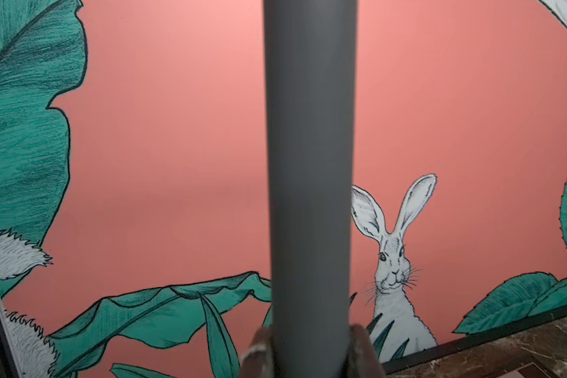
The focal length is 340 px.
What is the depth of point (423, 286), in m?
0.574
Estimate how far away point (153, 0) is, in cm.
39.0
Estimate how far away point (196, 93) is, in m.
0.421
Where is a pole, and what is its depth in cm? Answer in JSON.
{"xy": [309, 118], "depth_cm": 6.3}
